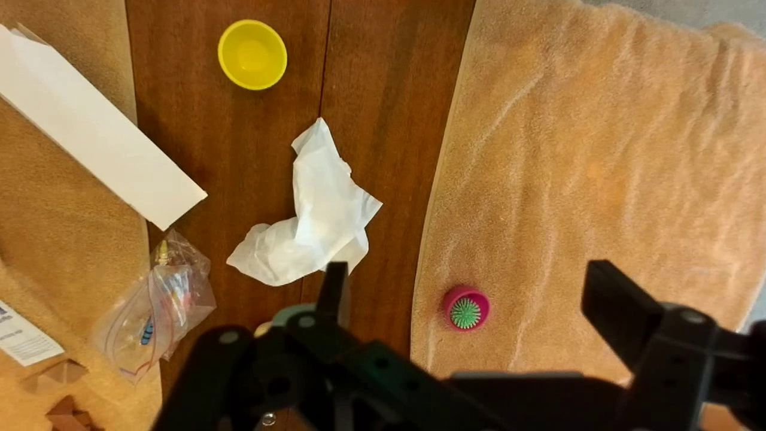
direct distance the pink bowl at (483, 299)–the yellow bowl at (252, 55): 38.5 cm
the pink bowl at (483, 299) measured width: 6.2 cm
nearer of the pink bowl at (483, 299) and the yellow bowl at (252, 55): the yellow bowl
